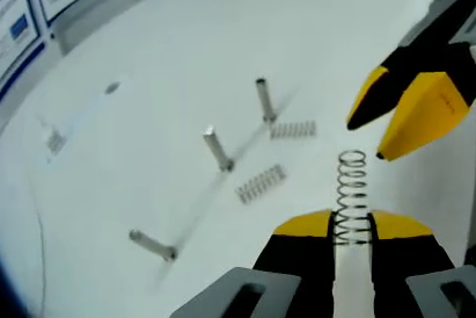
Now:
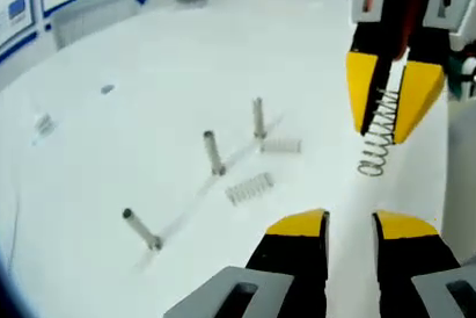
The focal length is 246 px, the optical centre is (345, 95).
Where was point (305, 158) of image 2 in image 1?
[319, 141]
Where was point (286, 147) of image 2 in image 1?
[298, 131]
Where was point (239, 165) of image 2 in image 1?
[248, 156]
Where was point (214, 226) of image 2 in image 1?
[226, 229]
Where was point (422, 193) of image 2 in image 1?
[449, 176]
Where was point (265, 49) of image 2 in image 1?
[273, 17]
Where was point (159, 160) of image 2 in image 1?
[166, 160]
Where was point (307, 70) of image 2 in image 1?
[319, 36]
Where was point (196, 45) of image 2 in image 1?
[200, 24]
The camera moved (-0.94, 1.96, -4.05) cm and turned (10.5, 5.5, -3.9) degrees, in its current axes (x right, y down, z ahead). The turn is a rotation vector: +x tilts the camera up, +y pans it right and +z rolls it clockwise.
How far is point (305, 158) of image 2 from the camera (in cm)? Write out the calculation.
Same point in image 1: (319, 141)
Lens distortion: small
With the camera's turn undone = (319, 141) rotated by (-10.5, -5.5, 3.9) degrees = (288, 188)
Disparity in y = 188 - 158 = 30 px
Pixels from centre = 188 - 95 = 93 px
Depth = (focal length × move down - pixels from centre × move ahead) / disparity = (246 × 1.96 - 93 × (-4.05)) / 30 = (482.16 - (-376.65)) / 30 = 858.81 / 30 = 28.6 cm
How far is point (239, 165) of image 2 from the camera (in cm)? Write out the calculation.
Same point in image 1: (248, 156)
Lens distortion: too large to triangulate
Estimated depth ≈ 25.7 cm
